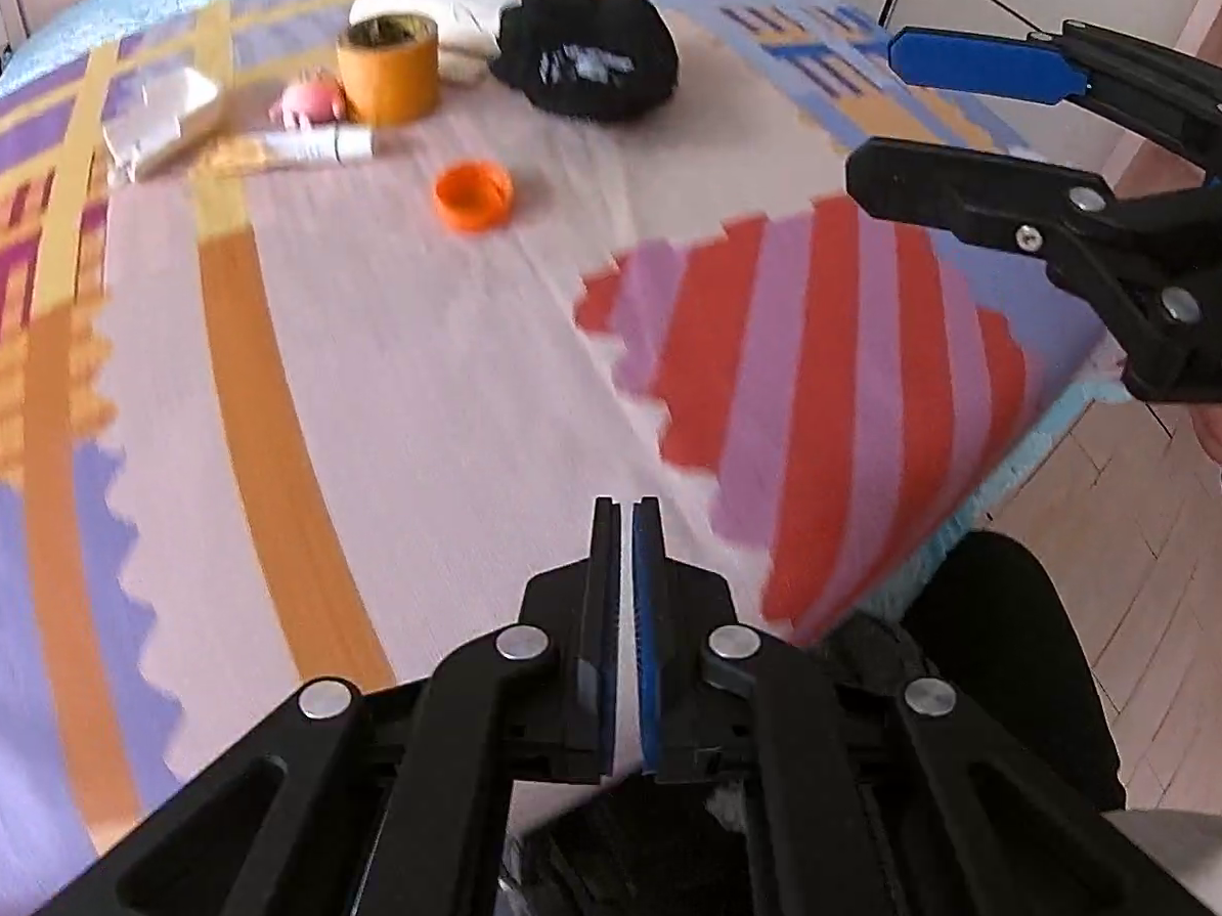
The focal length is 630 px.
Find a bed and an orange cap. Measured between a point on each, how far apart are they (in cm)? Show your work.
Bed: at (425, 380), depth ≈ 19.2 cm
Orange cap: at (475, 197), depth ≈ 23.4 cm
Offset across the image ≈ 7.0 cm
Depth offset = 23.4 − 19.2 = 4.2 cm
Distance = √(offset across the image² + depth offset²) = √(7.0² + 4.2²) = 8.2 cm
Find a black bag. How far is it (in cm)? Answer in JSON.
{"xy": [585, 55], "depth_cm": 24.0}
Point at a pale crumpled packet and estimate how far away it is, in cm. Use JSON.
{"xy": [159, 130], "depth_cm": 23.6}
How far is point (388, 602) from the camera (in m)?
0.151
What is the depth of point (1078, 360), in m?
0.266
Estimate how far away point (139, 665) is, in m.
0.122
